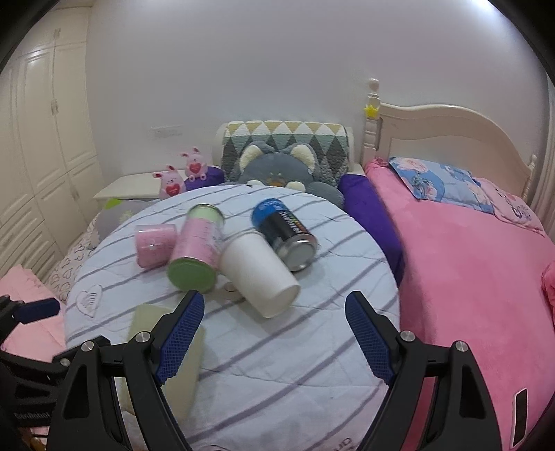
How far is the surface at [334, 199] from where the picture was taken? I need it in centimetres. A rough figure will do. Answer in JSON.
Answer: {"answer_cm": 83}
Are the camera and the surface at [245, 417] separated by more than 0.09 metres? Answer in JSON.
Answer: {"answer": true}
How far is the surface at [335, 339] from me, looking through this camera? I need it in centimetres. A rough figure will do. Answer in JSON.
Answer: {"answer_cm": 21}
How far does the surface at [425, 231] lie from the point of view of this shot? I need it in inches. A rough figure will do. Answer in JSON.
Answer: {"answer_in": 24}
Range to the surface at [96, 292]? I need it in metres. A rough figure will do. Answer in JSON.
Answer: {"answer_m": 0.25}
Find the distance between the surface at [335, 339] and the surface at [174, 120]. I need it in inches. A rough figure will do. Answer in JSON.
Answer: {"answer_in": 59}
